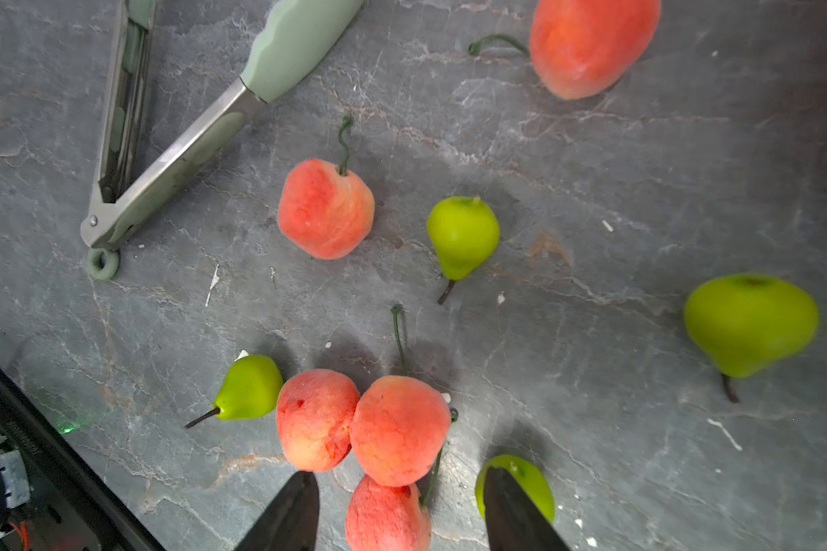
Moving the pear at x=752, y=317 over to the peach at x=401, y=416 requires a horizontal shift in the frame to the left.
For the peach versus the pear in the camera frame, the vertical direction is down.
